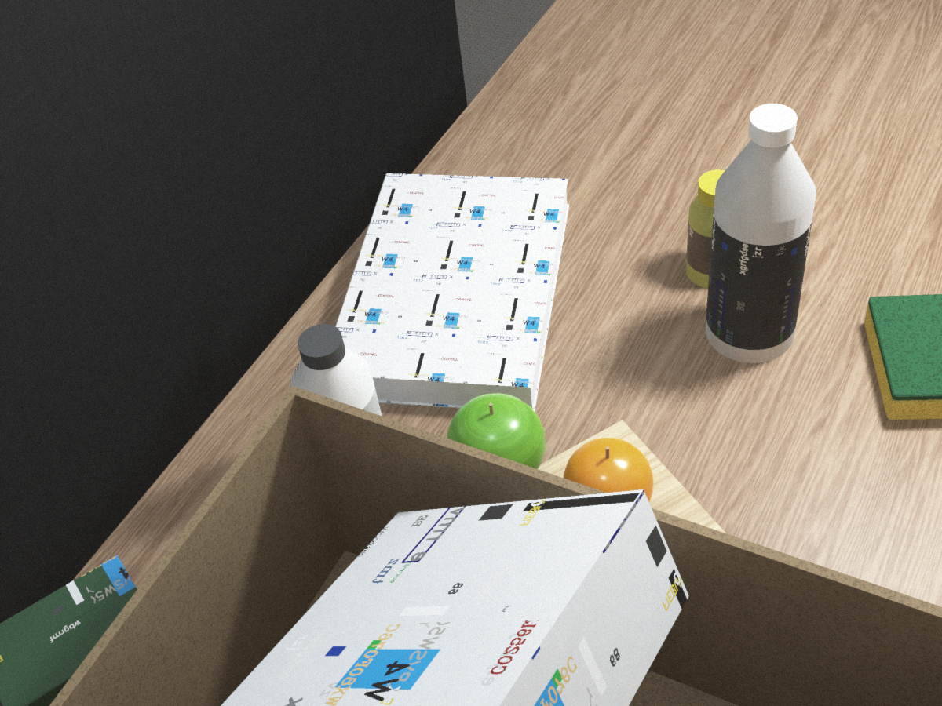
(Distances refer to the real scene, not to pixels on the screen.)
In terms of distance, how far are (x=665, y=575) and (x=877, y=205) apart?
547 millimetres

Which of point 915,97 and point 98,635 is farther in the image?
point 915,97

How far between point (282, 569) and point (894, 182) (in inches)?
24.72

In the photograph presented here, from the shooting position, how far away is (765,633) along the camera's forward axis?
2.096 feet

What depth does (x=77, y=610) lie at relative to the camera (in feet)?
2.365

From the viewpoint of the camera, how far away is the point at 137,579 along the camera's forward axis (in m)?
0.821

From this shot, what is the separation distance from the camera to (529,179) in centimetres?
102.4

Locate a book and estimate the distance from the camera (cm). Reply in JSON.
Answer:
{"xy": [456, 287], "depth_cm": 94.2}

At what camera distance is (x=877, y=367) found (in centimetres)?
87.4

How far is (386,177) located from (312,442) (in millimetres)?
384

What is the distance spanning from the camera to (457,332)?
0.908m

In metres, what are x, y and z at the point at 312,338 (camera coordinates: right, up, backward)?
(-0.106, 0.010, -0.783)

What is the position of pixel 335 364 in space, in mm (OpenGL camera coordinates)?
(-90, -8, -781)

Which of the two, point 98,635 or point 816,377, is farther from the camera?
point 816,377

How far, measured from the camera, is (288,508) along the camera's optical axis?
72.4cm

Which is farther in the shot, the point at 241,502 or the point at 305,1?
the point at 305,1

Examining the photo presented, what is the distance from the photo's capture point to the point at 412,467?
27.09 inches

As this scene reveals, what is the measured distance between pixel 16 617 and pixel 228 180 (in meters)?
0.643
